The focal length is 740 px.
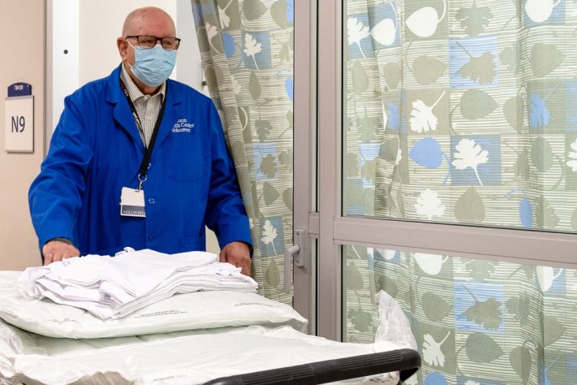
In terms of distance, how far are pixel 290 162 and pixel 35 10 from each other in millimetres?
1387

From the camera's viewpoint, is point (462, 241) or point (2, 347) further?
point (462, 241)

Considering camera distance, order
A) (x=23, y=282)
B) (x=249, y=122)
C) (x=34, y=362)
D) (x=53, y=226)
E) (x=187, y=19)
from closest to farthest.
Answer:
(x=34, y=362) → (x=23, y=282) → (x=53, y=226) → (x=249, y=122) → (x=187, y=19)

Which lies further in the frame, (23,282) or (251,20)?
(251,20)

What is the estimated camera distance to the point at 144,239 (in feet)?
6.92

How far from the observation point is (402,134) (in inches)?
67.9

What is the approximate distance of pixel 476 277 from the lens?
161 cm

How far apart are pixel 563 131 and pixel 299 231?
738mm

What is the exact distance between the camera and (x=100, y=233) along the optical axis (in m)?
2.14

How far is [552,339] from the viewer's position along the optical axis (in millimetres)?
1479

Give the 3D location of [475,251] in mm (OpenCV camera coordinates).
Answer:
(398, 126, 1602)

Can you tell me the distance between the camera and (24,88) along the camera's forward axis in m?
2.83

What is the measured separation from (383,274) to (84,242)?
2.93 feet

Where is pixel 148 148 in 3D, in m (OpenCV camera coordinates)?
(-0.40, -0.13, 2.10)

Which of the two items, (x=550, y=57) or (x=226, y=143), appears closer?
(x=550, y=57)

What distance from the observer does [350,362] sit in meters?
0.99

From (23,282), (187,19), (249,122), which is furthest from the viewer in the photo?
(187,19)

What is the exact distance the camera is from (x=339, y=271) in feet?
6.26

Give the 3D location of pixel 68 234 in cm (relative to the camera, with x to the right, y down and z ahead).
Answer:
(-54, 10, 180)

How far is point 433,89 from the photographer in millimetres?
1669

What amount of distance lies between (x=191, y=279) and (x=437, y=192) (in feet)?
1.94

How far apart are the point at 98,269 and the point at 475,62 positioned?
2.94 feet

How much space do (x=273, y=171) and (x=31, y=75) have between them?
128 centimetres
